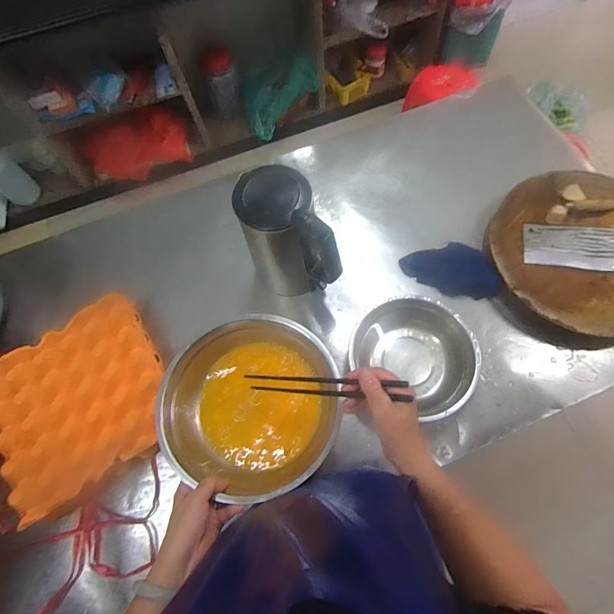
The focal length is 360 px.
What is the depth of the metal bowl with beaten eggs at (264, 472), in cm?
57.9
